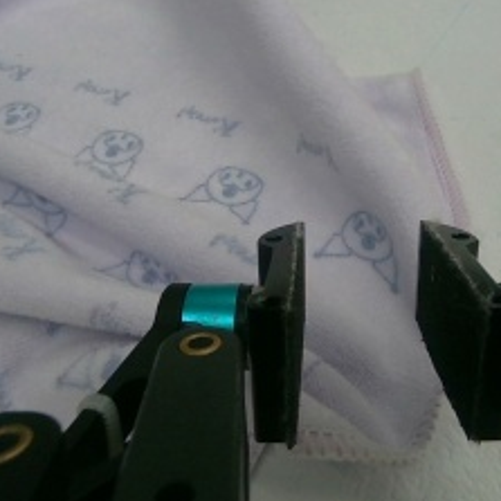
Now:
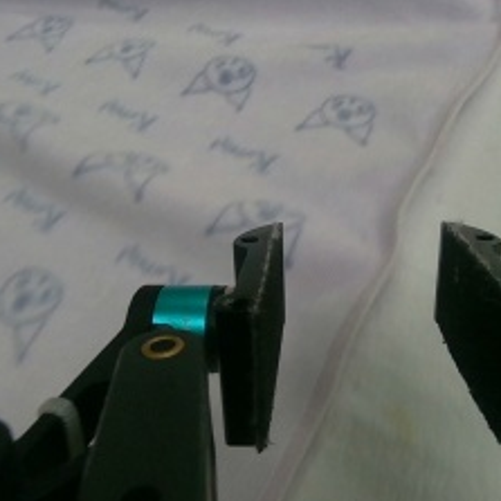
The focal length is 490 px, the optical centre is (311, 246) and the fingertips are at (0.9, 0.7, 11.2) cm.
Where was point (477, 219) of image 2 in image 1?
[480, 198]
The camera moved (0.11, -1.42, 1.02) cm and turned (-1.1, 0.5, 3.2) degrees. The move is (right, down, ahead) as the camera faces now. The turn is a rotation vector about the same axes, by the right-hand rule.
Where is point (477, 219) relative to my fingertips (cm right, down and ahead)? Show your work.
In image 1: (480, 198)
Lens distortion: small
Corrected for the turn = (480, 198) rotated by (1.1, -0.5, -3.2) degrees = (472, 179)
Disparity in y = 179 - 219 = -40 px
Pixels from centre = 179 - 246 = -67 px
Depth = (focal length * move down - pixels from centre * move ahead) / disparity = (490 * (-1.42) - (-67) * 1.02) / (-40) = (-695.8 - (-68.34)) / (-40) = -627.46 / (-40) = 15.7 cm
Right of the camera = (x - centre x) * depth / focal length = (477 - 311) * 15.7 / 490 = 5.3 cm
Down from the camera = (y - centre y) * depth / focal length = (219 - 246) * 15.7 / 490 = -0.9 cm
From the fingertips = (right, down, depth) - fingertips = (5.3, -0.9, 15.7) - (0.9, 0.7, 11.2) = (4.4, -1.6, 4.5) cm
Between the fingers? no
